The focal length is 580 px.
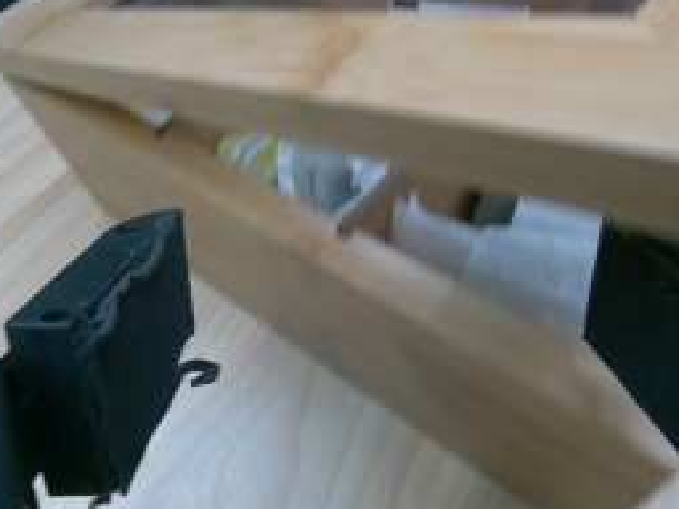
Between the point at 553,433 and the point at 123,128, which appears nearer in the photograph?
the point at 553,433

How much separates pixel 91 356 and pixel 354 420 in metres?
0.125

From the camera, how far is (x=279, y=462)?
0.595 feet

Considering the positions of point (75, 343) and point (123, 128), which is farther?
point (123, 128)

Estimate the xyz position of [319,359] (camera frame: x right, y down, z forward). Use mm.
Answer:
(-7, 36, 195)

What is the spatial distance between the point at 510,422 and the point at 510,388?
17mm

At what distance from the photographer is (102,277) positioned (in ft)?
0.264

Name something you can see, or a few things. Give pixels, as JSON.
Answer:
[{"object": "tilted lid", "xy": [428, 72]}]

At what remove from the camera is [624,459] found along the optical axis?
0.338 ft

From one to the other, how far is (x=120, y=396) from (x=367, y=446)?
11.6cm

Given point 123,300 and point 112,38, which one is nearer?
point 123,300

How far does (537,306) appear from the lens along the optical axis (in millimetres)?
117

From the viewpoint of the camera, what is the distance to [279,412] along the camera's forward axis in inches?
7.53

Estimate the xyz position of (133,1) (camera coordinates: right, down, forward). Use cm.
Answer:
(-7.8, -9.7, 22.1)

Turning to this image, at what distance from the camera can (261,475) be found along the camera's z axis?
0.589 ft

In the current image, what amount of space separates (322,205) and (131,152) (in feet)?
0.192

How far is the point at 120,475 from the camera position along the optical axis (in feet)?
0.257

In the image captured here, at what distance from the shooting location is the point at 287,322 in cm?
18.9
